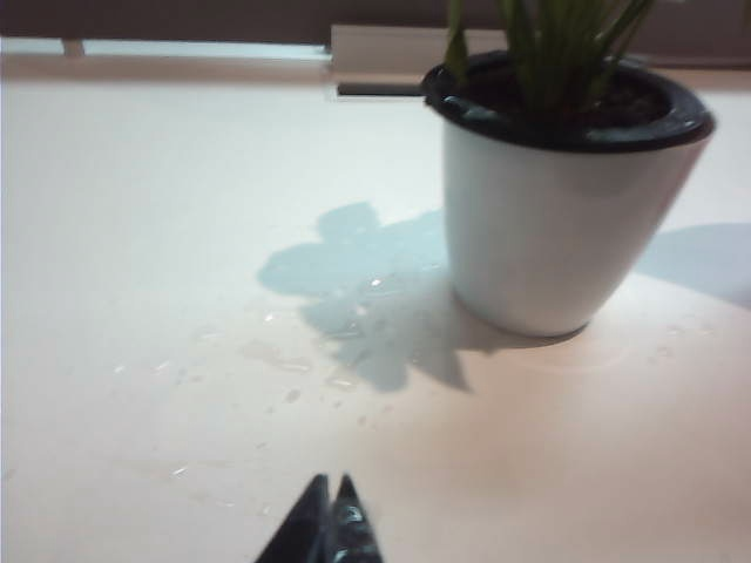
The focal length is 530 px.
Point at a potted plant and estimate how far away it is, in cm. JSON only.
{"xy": [572, 146], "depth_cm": 21.4}
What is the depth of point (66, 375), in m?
0.265
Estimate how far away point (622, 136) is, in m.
0.217
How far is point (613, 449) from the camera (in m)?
0.251
